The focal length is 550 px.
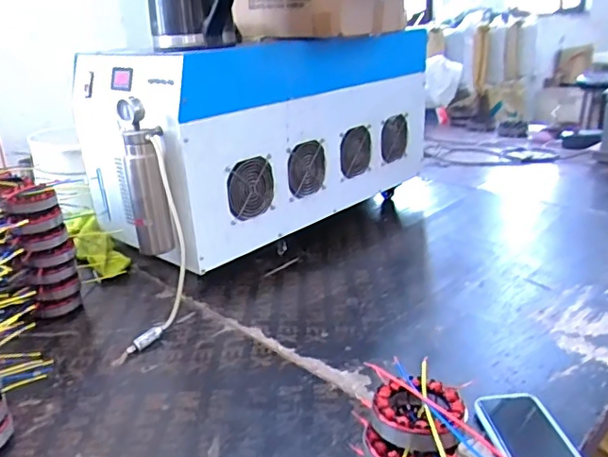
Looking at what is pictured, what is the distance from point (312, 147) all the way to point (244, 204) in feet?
0.698

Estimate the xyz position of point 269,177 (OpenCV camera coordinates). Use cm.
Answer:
(-6.7, -9.8, 106.9)

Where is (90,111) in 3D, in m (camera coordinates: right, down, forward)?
(-0.418, -0.228, 1.080)

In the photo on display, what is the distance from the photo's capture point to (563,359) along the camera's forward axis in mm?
779

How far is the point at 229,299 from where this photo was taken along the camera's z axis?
3.235 ft

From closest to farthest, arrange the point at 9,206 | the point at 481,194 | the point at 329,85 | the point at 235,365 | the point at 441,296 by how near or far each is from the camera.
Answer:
the point at 235,365
the point at 9,206
the point at 441,296
the point at 329,85
the point at 481,194

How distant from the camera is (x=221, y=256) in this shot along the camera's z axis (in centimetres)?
101.0

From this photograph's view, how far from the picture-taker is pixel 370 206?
4.763 feet

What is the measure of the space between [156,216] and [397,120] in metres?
0.688

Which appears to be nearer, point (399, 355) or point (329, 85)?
point (399, 355)

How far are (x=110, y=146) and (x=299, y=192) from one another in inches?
15.16

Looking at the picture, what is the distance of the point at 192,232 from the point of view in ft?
3.184

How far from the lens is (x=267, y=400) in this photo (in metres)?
0.735

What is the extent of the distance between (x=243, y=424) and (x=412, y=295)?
17.21 inches

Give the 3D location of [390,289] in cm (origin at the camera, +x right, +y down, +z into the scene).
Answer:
(15.9, 11.2, 102.0)

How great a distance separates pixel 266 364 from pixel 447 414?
35.2cm

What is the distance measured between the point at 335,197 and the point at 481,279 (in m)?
0.358

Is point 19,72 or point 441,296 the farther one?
point 19,72

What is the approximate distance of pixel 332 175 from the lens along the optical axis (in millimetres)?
1203

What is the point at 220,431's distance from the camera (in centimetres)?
68.4

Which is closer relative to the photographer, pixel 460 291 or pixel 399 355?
pixel 399 355

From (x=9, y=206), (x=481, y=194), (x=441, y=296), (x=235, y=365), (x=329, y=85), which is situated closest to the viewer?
(x=235, y=365)

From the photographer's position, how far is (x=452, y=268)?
3.689 ft
